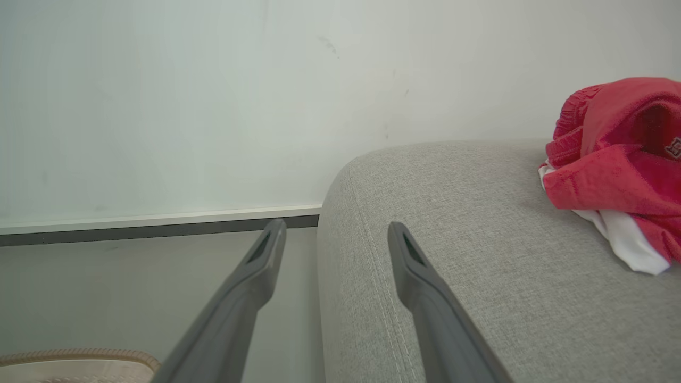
Who's farther from the camera here, the point at (x=135, y=34) or the point at (x=225, y=313)? Answer in JSON. -> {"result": "point at (x=135, y=34)"}
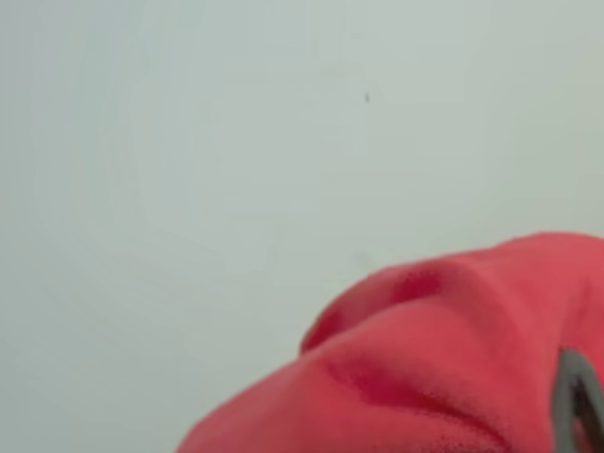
Who's farther from the camera here, the point at (x=339, y=246) or the point at (x=166, y=103)? Answer in JSON. -> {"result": "point at (x=339, y=246)"}
